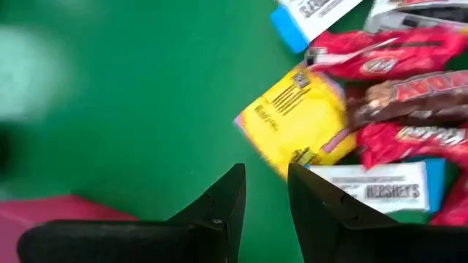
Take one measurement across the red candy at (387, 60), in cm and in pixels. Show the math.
Physical span ≈ 3.1 cm
Endpoints: (386, 30), (388, 78)
Apparent span = √((388 - 386)² + (78 - 30)²) = 48 px
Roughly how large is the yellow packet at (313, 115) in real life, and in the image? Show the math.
Physical span ≈ 7.6 cm
Endpoints: (263, 156), (343, 92)
Apparent span = √((343 - 263)² + (156 - 92)²) = 102 px
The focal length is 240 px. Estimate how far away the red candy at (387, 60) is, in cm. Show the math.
Depth = focal length · physical span / apparent span = 240 · 3.1 / 48 = 15.5 cm
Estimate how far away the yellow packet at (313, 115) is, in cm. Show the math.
Depth = focal length · physical span / apparent span = 240 · 7.6 / 102 = 17.9 cm
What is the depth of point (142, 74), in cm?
22.4
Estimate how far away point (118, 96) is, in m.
0.23
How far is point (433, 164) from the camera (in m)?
0.15
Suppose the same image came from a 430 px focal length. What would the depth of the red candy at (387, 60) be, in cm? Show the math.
Depth = focal length · physical span / apparent span = 430 · 3.1 / 48 = 27.8 cm
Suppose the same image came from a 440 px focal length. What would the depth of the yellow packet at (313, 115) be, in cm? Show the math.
Depth = focal length · physical span / apparent span = 440 · 7.6 / 102 = 32.8 cm
